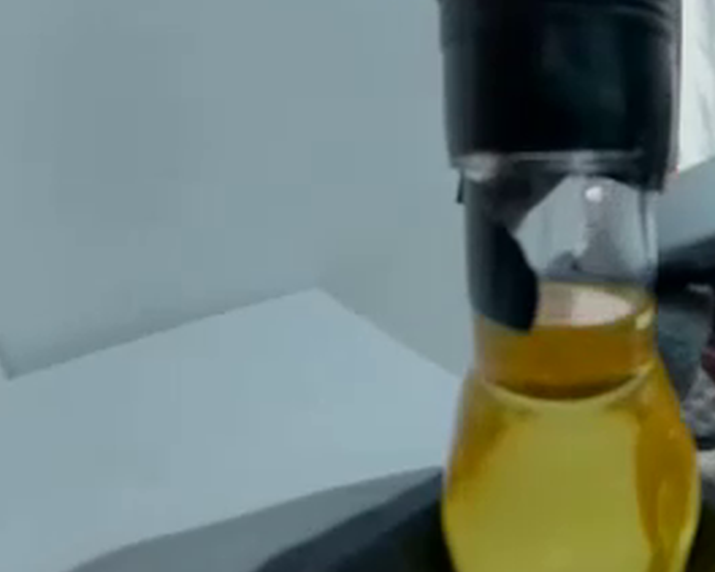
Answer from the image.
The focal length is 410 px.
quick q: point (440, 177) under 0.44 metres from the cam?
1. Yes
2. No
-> 2.
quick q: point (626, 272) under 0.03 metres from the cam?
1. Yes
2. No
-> 2.
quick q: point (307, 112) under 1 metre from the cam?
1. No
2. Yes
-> 2.
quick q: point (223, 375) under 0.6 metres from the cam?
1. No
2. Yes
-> 2.
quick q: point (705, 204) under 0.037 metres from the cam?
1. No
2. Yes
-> 1.
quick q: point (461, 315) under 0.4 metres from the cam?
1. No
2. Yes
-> 1.
